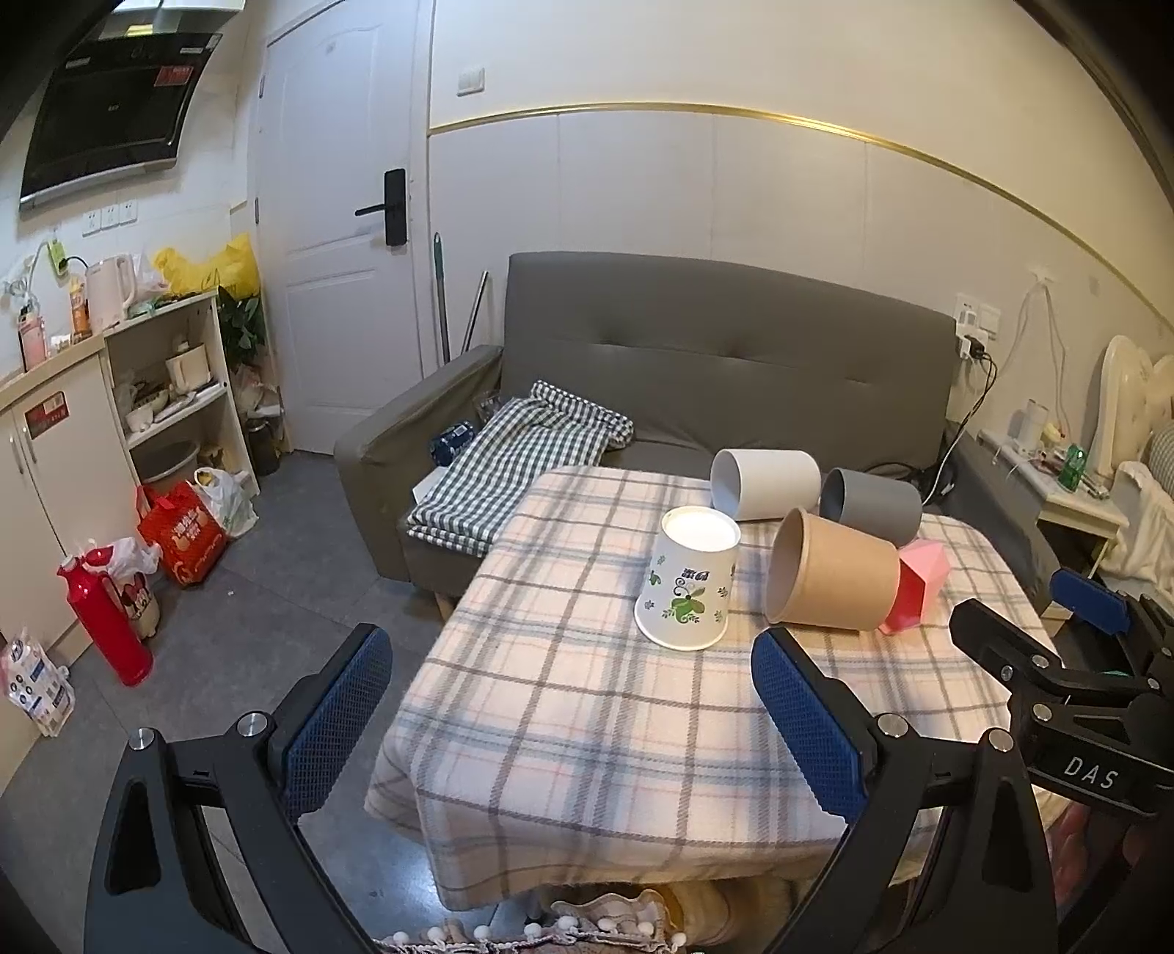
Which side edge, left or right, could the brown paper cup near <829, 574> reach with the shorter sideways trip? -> right
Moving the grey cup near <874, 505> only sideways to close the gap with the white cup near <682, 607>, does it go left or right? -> left
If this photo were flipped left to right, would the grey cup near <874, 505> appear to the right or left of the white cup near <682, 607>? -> left
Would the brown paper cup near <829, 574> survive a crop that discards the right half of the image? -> no
